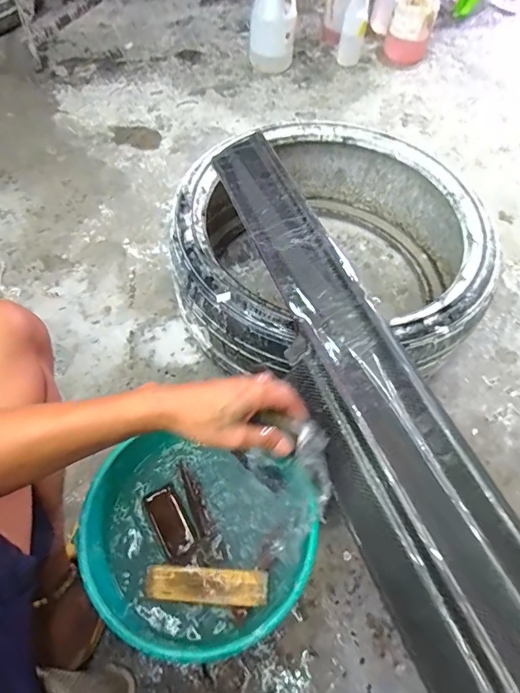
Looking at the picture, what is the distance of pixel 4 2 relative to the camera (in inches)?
59.47

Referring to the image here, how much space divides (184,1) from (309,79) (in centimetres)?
68.9

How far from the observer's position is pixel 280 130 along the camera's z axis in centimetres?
94.0

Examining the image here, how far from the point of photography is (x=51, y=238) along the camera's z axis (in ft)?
3.555

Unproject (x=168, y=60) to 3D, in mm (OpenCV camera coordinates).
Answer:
(-325, -1018, 1531)

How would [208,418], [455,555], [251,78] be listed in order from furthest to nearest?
[251,78] → [455,555] → [208,418]

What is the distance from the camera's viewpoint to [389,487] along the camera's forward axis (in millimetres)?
515

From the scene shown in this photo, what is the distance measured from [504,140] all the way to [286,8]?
81.6 centimetres

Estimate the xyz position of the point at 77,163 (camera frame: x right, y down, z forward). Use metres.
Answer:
(-0.523, -0.523, 1.232)

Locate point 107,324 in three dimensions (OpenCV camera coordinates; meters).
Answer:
(-0.340, -0.048, 0.963)

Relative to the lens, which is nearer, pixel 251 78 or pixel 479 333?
pixel 479 333

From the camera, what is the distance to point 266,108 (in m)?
1.420

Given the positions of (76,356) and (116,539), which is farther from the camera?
(76,356)

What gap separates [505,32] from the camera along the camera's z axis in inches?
70.11

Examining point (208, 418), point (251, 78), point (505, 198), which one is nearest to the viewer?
point (208, 418)

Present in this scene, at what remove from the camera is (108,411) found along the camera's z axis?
0.389 metres

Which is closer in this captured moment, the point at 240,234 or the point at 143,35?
the point at 240,234

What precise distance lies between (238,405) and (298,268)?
31.8 centimetres

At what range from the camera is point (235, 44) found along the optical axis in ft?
5.265

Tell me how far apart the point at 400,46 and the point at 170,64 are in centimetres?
84.1

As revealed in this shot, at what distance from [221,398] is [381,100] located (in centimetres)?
143.3

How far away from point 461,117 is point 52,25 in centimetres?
137.7

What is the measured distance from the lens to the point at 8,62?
59.17 inches
